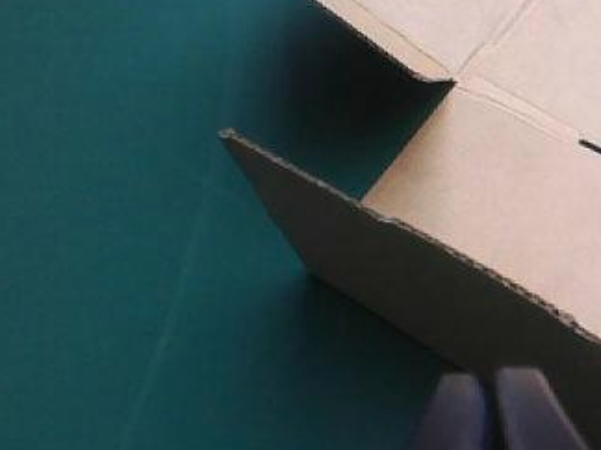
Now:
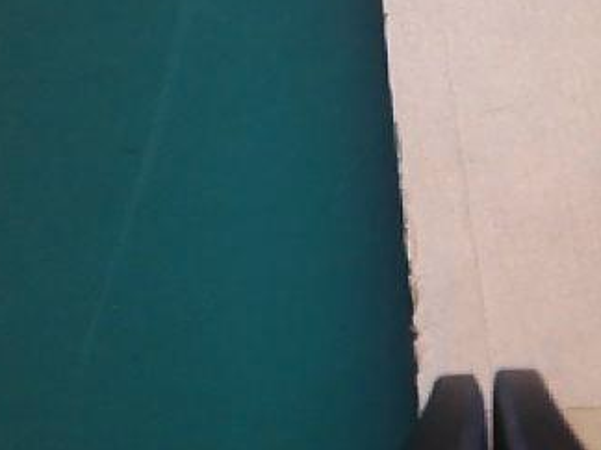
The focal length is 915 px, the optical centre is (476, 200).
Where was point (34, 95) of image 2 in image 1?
[57, 280]
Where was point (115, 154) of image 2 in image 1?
[131, 337]
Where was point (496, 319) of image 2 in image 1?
out of view
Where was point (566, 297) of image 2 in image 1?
out of view
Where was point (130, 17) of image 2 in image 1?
[153, 206]
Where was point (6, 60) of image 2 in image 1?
[33, 246]
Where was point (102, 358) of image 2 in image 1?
out of view
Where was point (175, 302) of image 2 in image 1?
out of view
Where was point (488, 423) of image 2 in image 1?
on the gripper
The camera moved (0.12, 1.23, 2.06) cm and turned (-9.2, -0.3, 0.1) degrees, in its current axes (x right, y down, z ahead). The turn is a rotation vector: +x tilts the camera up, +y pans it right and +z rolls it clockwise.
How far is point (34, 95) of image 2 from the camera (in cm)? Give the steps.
Same point in image 1: (57, 280)
Lens distortion: small
Without the rotation = (57, 280) rotated by (9.2, 0.3, -0.1) degrees = (63, 133)
Disparity in y = 133 − 95 = 38 px
Pixels from centre = 133 − 200 = -67 px
Depth = (focal length × move down − pixels from centre × move ahead) / disparity = (915 × 1.23 − (-67) × 2.06) / 38 = (1125.45 − (-138.02)) / 38 = 1263.47 / 38 = 33.2 cm
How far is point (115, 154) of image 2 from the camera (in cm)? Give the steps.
Same point in image 1: (131, 337)
Lens distortion: small
Without the rotation = (131, 337) rotated by (9.2, 0.3, -0.1) degrees = (140, 190)
Disparity in y = 190 − 154 = 36 px
Pixels from centre = 190 − 200 = -10 px
Depth = (focal length × move down − pixels from centre × move ahead) / disparity = (915 × 1.23 − (-10) × 2.06) / 36 = (1125.45 − (-20.6)) / 36 = 1146.05 / 36 = 31.8 cm
